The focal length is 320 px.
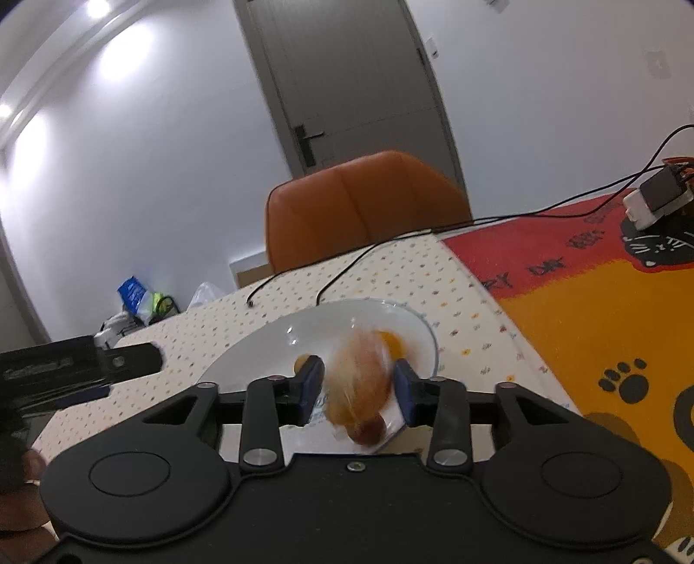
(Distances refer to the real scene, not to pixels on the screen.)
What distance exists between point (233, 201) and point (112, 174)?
0.864 m

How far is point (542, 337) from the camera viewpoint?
232mm

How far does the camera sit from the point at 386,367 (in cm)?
12.7

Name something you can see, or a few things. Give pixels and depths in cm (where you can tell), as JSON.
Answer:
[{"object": "orange fruit", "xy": [393, 343]}, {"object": "red-brown fruit", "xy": [369, 430]}, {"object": "motion-blurred peach-orange fruit", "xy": [360, 378], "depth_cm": 12.1}, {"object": "plate", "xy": [260, 347], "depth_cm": 30.0}, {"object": "small yellow fruit", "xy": [300, 362]}]

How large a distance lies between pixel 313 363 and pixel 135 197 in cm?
201.7

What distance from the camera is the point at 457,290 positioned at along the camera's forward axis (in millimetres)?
334

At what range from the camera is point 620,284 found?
0.247 meters

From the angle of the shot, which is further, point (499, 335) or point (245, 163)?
point (245, 163)

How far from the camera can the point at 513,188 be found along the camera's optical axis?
1147mm

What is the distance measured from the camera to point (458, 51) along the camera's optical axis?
1.053 meters

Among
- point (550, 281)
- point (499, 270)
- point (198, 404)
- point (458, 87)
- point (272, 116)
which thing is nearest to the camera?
point (198, 404)

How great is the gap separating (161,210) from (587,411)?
2005mm

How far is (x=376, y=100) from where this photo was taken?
1.467 m

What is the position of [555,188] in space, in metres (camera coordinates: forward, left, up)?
(0.859, -0.635, 0.315)

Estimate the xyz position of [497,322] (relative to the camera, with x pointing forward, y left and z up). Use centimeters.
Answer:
(25.5, -11.9, -3.0)

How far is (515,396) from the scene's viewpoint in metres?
0.080

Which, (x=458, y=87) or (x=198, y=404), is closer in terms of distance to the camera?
(x=198, y=404)

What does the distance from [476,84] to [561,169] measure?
1.806ft
